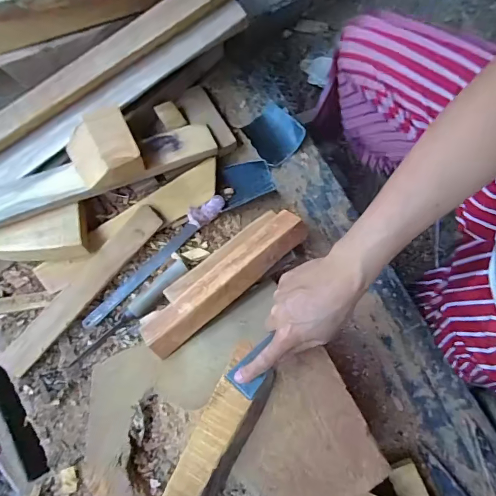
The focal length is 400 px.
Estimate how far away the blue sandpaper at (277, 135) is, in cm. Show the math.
Opposite edges: (256, 117), (293, 154)
Physical span ~ 9.5 cm
Apparent span = sqrt((293 - 256)**2 + (154 - 117)**2) = 52 px
Distance from the camera = focal length * physical span / apparent span = 400 * 9.5 / 52 = 73.1 cm
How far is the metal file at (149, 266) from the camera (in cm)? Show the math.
Opposite edges: (82, 325), (222, 197)
Physical span ~ 31.2 cm
Apparent span = sqrt((222 - 82)**2 + (325 - 197)**2) = 190 px
Distance from the camera = focal length * physical span / apparent span = 400 * 31.2 / 190 = 65.7 cm
